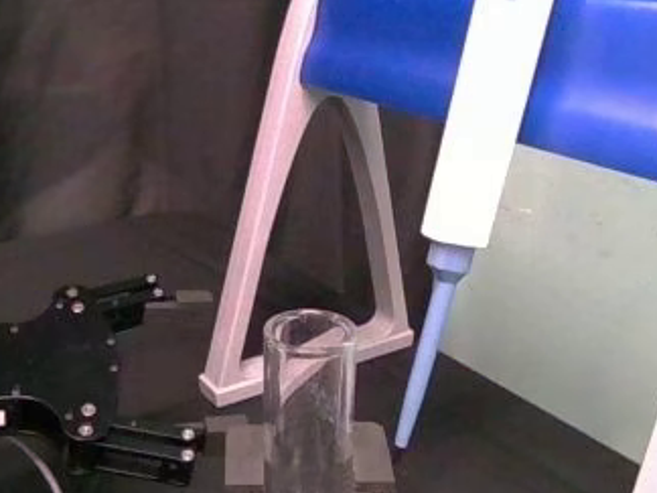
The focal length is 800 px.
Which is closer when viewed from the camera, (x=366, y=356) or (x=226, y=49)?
(x=366, y=356)

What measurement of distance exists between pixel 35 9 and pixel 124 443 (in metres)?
0.499

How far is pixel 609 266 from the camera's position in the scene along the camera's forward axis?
0.819 metres

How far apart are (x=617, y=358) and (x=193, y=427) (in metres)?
0.607

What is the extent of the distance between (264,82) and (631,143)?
559mm

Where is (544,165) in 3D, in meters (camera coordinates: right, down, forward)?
(0.220, -0.085, 0.844)

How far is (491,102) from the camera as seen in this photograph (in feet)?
1.074

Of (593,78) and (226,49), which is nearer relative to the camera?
(593,78)

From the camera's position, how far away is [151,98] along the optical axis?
78.3 cm

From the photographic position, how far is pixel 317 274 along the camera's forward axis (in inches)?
37.13

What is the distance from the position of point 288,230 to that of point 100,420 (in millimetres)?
613

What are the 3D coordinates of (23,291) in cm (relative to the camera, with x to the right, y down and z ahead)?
(-25.9, 3.8, 65.7)

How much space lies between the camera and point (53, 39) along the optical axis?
0.708m

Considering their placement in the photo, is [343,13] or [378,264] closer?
[343,13]

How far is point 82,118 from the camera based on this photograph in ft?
2.472

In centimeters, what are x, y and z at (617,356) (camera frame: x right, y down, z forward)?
(28.7, 10.8, 84.1)

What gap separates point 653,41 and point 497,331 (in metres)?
0.676

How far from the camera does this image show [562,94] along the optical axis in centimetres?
33.4

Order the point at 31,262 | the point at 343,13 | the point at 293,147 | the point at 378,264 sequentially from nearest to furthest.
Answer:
1. the point at 343,13
2. the point at 293,147
3. the point at 378,264
4. the point at 31,262

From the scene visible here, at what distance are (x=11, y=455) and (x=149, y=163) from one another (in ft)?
1.365

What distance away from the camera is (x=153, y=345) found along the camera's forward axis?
581 millimetres

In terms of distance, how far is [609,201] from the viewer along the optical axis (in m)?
0.800

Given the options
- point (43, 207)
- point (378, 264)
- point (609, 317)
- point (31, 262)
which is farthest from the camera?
point (609, 317)
